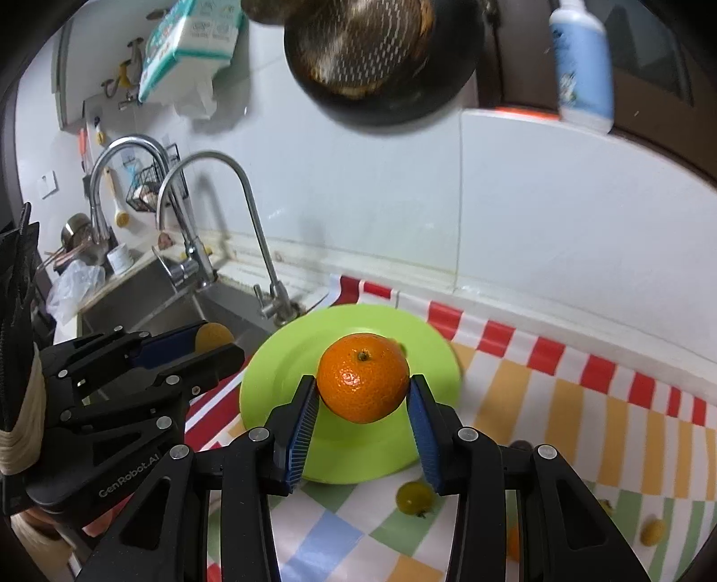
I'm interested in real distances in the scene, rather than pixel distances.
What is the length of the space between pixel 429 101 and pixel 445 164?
6.8 cm

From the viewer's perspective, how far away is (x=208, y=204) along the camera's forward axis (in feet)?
1.789

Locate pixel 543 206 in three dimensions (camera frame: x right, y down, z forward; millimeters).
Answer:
(172, -97, 209)

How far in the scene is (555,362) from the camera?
252 millimetres

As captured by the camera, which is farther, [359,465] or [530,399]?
[530,399]

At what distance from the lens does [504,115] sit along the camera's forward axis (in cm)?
18.0

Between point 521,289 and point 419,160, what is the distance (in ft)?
0.588

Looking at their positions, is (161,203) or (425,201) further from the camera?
(425,201)

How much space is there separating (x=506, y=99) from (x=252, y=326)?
0.465 metres

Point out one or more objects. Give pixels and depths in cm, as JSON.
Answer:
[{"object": "small yellow-green fruit", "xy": [414, 497], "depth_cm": 16.1}]

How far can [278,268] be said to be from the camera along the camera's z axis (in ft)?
1.594

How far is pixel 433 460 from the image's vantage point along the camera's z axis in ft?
0.235

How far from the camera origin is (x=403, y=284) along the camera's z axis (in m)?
0.348

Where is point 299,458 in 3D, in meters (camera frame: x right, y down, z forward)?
(-0.020, 0.048, 0.077)

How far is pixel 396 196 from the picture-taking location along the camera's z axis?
0.974 feet

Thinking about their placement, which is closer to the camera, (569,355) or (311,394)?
(311,394)

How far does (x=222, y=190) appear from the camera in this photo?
1.593 ft

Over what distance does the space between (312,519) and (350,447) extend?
2.89 inches
